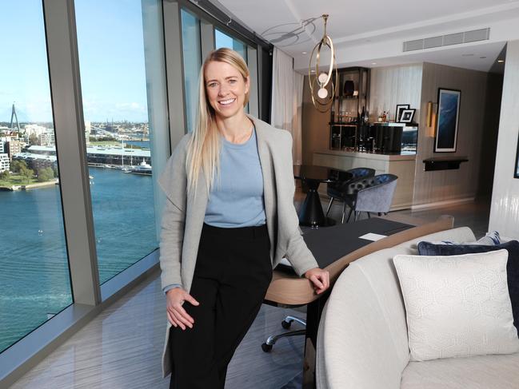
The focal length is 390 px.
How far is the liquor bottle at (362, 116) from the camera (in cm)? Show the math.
Opposite edges: (363, 106), (362, 124)
True size ~ 36.3 cm
Size in pixels = sqrt((363 - 362)**2 + (124 - 106)**2) = 18 px
Depth = focal length * true size / size in pixels = 390 * 36.3 / 18 = 786.5 cm
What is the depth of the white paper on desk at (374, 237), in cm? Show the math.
Opposite edges: (358, 237), (387, 236)
True size ~ 15.2 cm
Size in pixels = sqrt((387 - 358)**2 + (237 - 236)**2) = 29 px
Depth = focal length * true size / size in pixels = 390 * 15.2 / 29 = 204.4 cm
